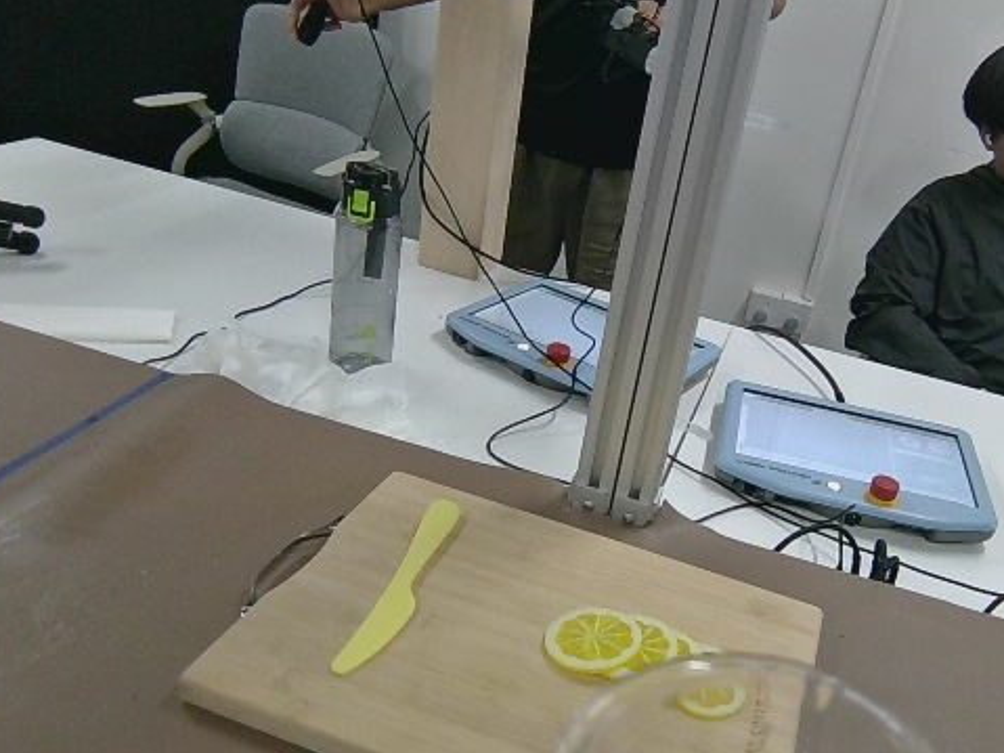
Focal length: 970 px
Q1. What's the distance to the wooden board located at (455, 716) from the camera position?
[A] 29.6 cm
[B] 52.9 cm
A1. [B]

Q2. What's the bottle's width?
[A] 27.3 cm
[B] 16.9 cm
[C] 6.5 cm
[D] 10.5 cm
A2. [C]

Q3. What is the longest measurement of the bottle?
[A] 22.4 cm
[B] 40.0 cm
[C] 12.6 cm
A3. [A]

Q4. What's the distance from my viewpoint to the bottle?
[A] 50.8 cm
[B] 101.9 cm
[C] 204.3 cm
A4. [B]

